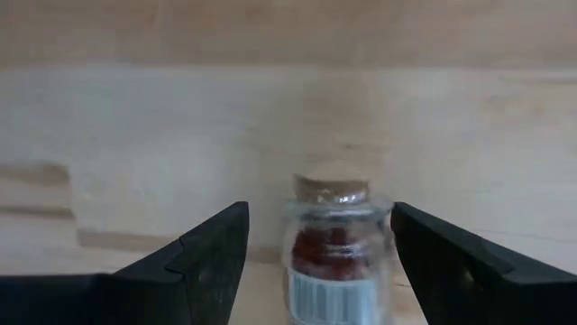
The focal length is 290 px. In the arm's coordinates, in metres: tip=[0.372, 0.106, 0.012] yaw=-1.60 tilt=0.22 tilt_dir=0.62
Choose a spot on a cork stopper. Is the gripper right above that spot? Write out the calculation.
Cork stopper: pixel (335, 185)
Where the gripper would land: (323, 205)
Error right in the image ≈ 0.005 m
Error up in the image ≈ 0.006 m
Image right, in the arm's axes = (cos(yaw), sin(yaw)) = (cos(-1.60), sin(-1.60)) = (-0.029, -1.000)
Image up, in the arm's axes = (-sin(yaw), cos(yaw)) = (1.000, -0.029)
Move = error right × image right + error up × image up = 0.005 × (-0.029, -1.000) + 0.006 × (1.000, -0.029) = (0.006, -0.005) m
Goal = tip + move = (0.372, 0.106) + (0.006, -0.005) = (0.378, 0.101) m
Length of the move = √(0.006² + (-0.005)²) = 0.008 m
Lined up (within 0.02 m)? 0.008 < 0.02, so yes
